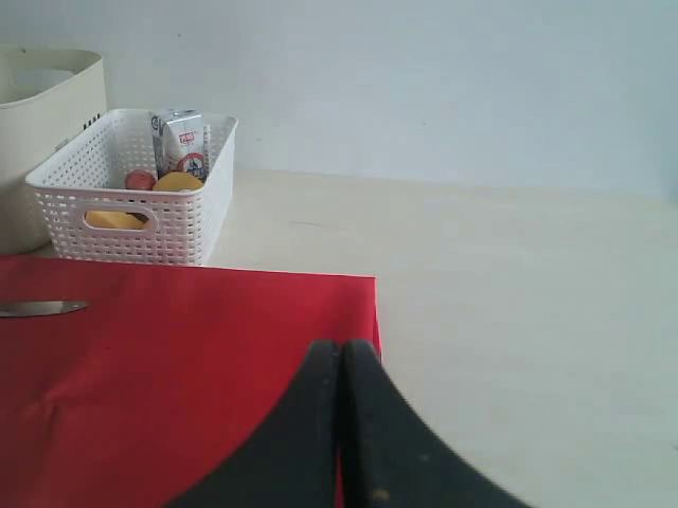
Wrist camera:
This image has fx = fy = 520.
Operator: Distance between the spot at pixel <517, 267> and the spot at pixel <82, 234> please
(in centimetres) A rough figure will do.
Robot: about 41 cm
Operator: camera to the spot at pixel <444, 464> distance pls
(in centimetres) A rough figure will do.
Robot: about 7 cm
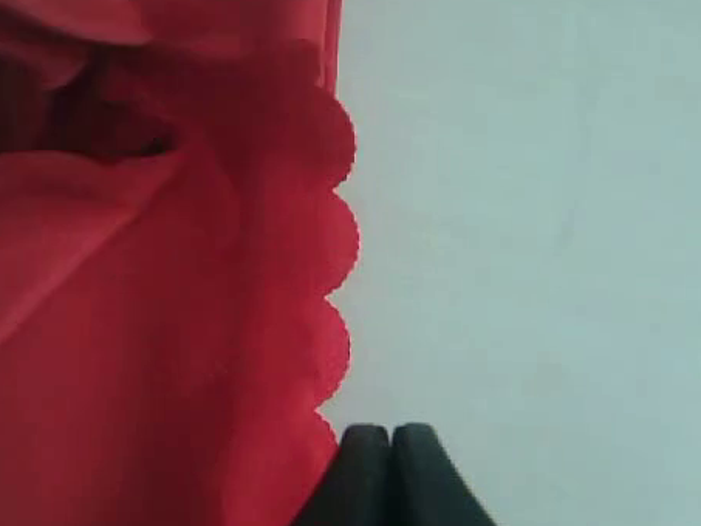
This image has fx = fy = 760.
Operator: Distance between the spot at pixel <475, 308> and the spot at pixel <677, 423> please
(in centimetres) A rough figure will do.
Robot: about 9 cm
Operator: camera to the spot at pixel <677, 59> distance pls
(in centimetres) A rough figure will do.
Robot: about 33 cm
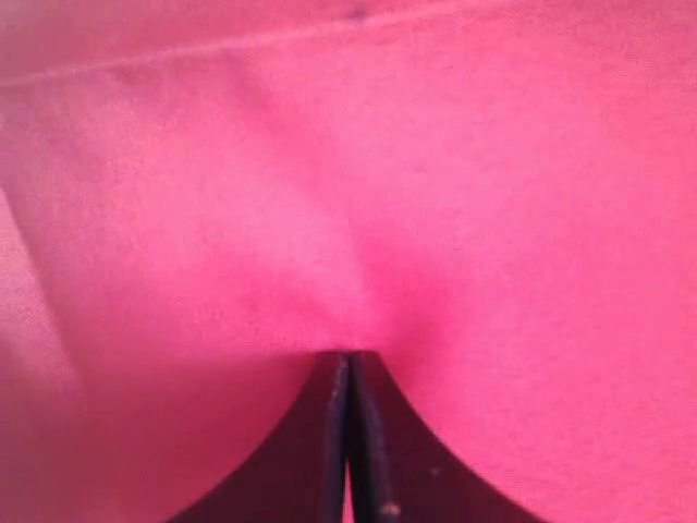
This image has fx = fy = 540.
Operator: Distance between the spot at pixel <491, 172> and the spot at pixel <380, 306> please
(in centimetres) A rough figure will do.
Robot: about 4 cm
Operator: camera to the spot at pixel <279, 392> distance pls
(in centimetres) A rough figure will do.
Robot: about 12 cm
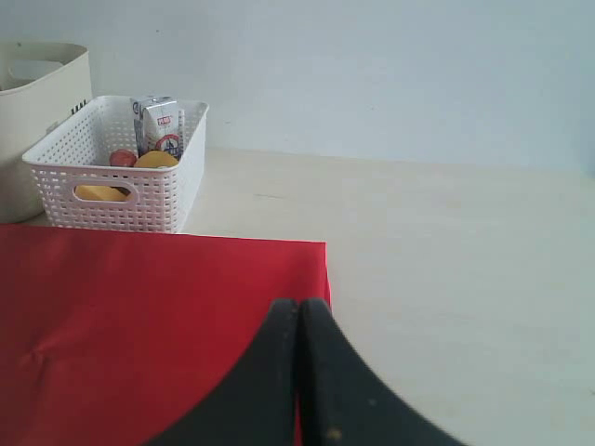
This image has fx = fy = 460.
Operator: Distance between the spot at pixel <33, 366> and the spot at pixel <368, 386> please
(in centimetres) A rough figure will do.
Robot: about 33 cm
Operator: camera to the spot at pixel <390, 100> distance pls
(in centimetres) A rough figure will do.
Robot: about 65 cm
